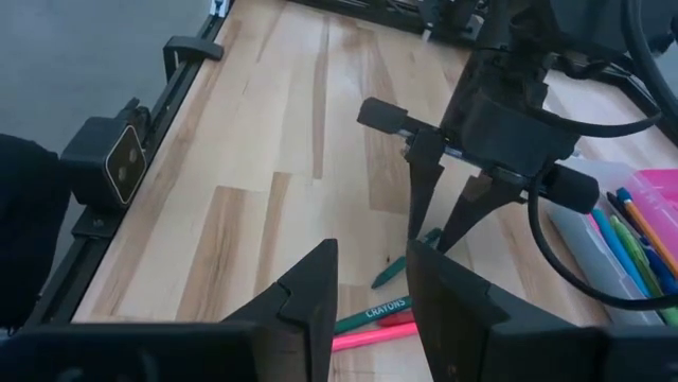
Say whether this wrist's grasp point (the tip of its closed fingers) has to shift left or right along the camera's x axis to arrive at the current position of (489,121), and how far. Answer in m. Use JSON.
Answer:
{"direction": "right", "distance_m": 0.082}

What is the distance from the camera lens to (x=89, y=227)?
22.8 cm

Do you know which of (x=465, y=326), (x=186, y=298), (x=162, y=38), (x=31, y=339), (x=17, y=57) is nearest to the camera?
(x=31, y=339)

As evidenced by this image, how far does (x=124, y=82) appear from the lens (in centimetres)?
153.0

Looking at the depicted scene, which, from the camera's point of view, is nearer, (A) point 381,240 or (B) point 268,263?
(B) point 268,263

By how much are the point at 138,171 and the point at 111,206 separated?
3.3cm

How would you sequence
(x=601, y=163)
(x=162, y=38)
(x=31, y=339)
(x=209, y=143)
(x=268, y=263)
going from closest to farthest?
(x=31, y=339) → (x=268, y=263) → (x=209, y=143) → (x=601, y=163) → (x=162, y=38)

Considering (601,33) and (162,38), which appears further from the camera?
(162,38)

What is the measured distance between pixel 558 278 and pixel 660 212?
17.0 centimetres

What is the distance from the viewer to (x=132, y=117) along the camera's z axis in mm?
256

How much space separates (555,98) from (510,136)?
0.448 meters

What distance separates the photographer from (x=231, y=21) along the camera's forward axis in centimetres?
46.2

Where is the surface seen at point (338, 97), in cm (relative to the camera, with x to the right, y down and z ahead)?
(-0.2, -11.5, 40.8)

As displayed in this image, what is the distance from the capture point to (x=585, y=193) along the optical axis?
9.49 inches

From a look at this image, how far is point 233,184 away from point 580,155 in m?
0.448

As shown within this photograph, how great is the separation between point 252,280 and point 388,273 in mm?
102

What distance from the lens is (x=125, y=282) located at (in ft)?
0.707

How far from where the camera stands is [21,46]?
1.531m

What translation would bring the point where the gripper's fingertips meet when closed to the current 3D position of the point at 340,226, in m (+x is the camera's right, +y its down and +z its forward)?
(-0.010, 0.008, 0.176)

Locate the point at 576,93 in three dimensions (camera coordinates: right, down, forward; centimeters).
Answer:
(41.4, -17.5, 59.5)

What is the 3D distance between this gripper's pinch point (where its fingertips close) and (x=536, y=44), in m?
0.159

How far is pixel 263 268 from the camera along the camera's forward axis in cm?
24.4

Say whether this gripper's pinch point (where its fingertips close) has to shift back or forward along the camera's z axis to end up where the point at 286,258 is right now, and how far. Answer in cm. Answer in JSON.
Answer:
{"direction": "forward", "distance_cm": 14.6}

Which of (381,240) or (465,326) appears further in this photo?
(381,240)

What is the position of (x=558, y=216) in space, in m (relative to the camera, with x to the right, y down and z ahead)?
(0.224, 0.023, 0.349)

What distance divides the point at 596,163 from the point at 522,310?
0.423 m

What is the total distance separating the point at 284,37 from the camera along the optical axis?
1.541 ft
